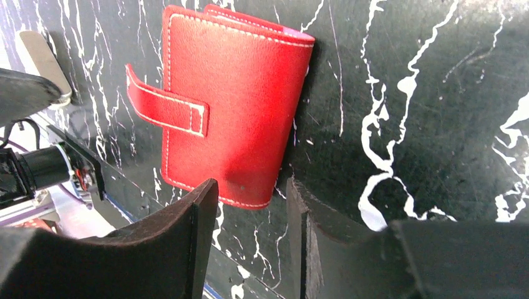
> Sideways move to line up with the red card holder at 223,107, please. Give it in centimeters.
1.3 centimeters to the left.
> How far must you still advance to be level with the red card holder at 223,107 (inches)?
Around 0.9 inches.
